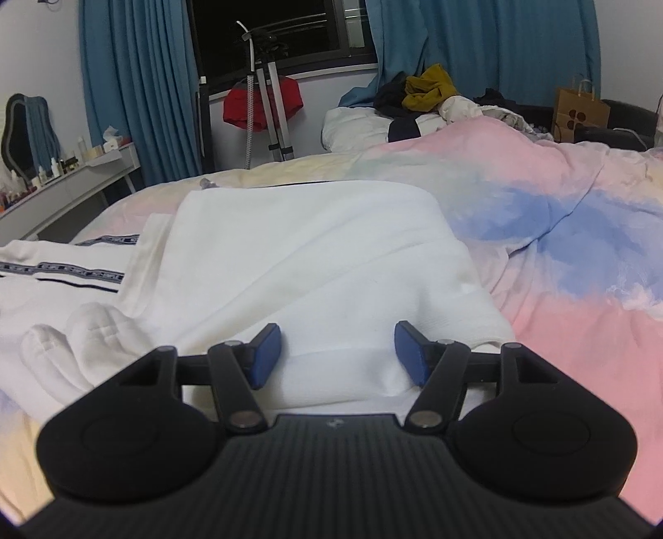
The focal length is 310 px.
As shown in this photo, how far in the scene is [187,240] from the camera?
262 millimetres

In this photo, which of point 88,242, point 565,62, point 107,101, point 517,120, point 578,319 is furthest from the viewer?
point 107,101

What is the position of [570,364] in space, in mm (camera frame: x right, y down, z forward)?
(159, 71, 158)

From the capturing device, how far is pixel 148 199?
52.0 centimetres

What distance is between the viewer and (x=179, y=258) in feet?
0.827

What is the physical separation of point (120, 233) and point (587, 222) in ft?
2.284

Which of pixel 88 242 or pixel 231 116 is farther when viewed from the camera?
pixel 231 116

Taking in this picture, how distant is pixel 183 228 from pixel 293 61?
162.5 centimetres

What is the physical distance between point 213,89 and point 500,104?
1.565 metres

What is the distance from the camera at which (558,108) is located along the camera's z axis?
3.820ft

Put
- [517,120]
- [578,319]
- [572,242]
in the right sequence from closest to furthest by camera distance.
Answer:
[578,319] → [572,242] → [517,120]

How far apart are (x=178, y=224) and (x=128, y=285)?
0.077m

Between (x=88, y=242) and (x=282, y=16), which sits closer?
(x=88, y=242)

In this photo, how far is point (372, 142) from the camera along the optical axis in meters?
1.056

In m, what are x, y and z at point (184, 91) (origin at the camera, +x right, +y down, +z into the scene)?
(-0.860, -0.949, 1.395)

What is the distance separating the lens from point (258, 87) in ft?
4.283

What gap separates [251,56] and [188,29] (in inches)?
24.73

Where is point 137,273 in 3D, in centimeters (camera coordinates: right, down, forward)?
(-19.1, 1.2, 25.2)

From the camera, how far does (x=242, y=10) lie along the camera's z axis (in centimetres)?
133.3

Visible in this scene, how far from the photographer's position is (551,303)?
0.203 meters

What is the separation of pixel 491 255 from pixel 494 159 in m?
0.257

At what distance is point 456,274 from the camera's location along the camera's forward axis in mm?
173

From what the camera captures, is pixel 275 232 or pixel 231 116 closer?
pixel 275 232
